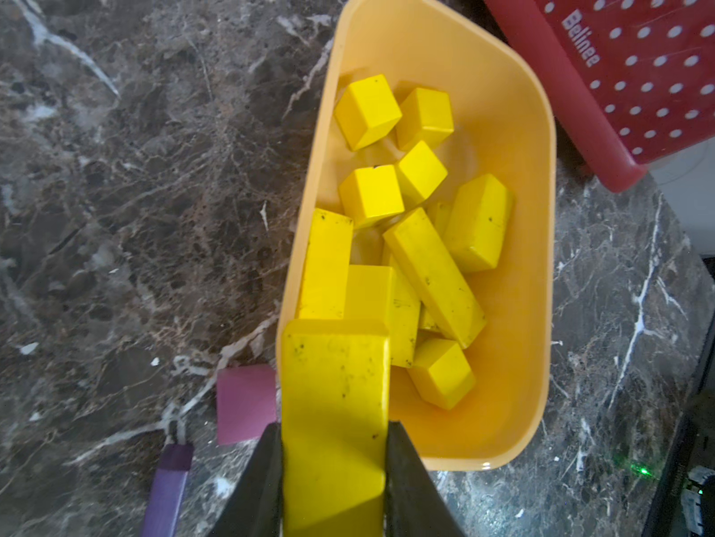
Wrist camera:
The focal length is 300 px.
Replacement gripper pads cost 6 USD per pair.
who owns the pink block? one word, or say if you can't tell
Can't tell, a photo doesn't show who owns it.
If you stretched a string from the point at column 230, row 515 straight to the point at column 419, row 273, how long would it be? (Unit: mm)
161 mm
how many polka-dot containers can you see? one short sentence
There is one, partly in view.
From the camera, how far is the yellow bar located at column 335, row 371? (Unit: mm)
It's about 79 mm away.
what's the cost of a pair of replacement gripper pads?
6 USD per pair
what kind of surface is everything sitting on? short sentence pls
It's a dark grey-brown marble-look surface with pale veins.
